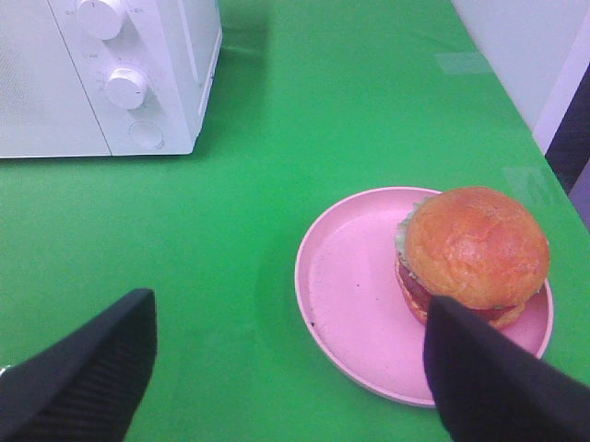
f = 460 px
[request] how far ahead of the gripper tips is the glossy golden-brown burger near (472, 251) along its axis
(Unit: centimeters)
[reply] 17.3 centimeters.
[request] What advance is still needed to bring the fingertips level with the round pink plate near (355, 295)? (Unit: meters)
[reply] 0.238 meters.
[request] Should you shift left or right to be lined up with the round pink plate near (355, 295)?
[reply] Right.
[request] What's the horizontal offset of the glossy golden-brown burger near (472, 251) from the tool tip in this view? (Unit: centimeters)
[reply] Right: 12.1 centimeters.
